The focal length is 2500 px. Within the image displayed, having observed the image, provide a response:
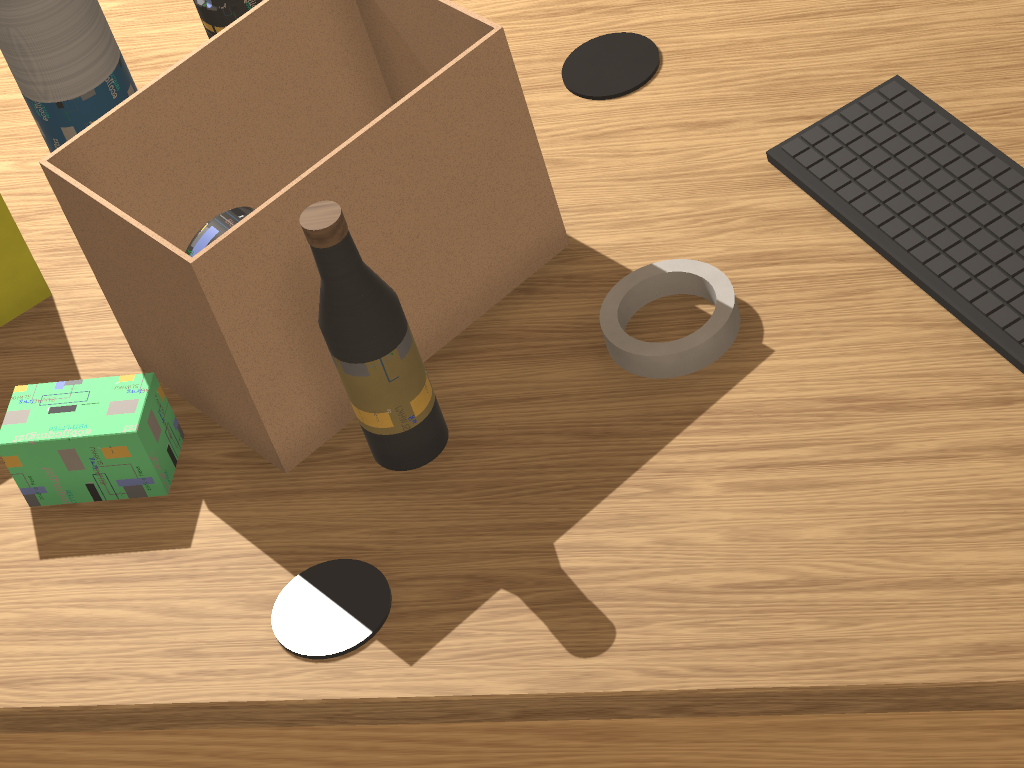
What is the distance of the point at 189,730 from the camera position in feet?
9.262

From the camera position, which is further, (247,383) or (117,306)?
(117,306)

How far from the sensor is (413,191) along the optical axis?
1.850m

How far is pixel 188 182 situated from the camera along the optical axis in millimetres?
1962

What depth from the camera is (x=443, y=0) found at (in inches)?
74.09

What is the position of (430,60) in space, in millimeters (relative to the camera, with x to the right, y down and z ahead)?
(-64, -254, 1962)

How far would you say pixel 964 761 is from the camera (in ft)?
8.337

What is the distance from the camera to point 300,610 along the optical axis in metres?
1.779

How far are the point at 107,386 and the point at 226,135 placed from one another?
0.226 m

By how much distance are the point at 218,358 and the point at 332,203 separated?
0.174 metres

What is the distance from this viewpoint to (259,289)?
70.41 inches

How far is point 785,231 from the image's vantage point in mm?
1939

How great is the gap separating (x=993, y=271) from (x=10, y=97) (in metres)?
0.977

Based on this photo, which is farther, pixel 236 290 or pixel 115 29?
pixel 115 29

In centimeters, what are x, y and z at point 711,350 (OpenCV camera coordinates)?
(14.8, -2.5, 185.0)

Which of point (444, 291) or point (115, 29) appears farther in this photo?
point (115, 29)

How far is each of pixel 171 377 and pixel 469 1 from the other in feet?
1.657
